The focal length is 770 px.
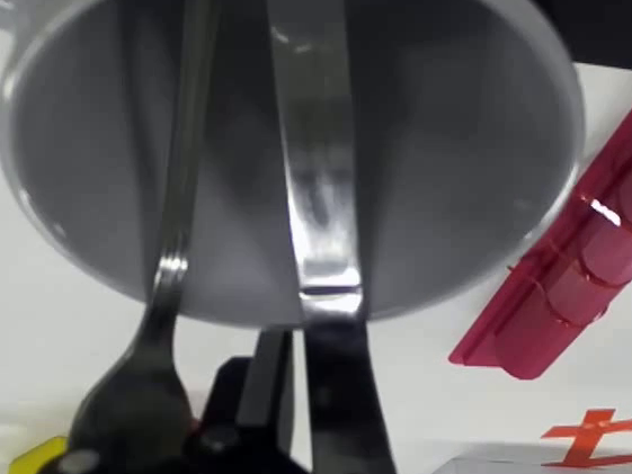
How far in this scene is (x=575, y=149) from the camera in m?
0.115

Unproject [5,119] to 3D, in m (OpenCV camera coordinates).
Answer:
(-0.042, -0.016, 0.106)

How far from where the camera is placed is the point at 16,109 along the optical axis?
105 mm

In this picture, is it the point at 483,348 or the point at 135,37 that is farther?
the point at 483,348

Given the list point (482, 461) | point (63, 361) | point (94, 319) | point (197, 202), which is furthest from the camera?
point (482, 461)

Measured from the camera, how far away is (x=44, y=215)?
120 mm

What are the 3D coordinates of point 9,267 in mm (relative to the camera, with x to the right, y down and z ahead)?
(-118, 12, 304)

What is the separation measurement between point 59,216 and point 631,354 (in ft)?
1.173

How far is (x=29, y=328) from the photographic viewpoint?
339mm

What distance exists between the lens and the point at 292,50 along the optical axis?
0.138 meters

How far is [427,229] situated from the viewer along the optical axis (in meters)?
0.146

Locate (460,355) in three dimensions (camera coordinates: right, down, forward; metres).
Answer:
(0.073, 0.060, 0.386)

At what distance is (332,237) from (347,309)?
14mm

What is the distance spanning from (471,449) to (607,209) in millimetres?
266

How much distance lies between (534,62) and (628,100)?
16.2 cm

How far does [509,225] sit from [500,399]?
1.071 ft

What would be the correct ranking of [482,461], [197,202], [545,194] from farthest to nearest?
[482,461] > [197,202] > [545,194]

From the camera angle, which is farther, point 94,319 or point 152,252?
point 94,319

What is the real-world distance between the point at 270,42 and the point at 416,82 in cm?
3.0

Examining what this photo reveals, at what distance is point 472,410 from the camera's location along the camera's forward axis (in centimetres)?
44.6

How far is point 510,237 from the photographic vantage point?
134mm

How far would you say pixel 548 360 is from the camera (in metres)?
0.341

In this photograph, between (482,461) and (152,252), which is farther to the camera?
(482,461)
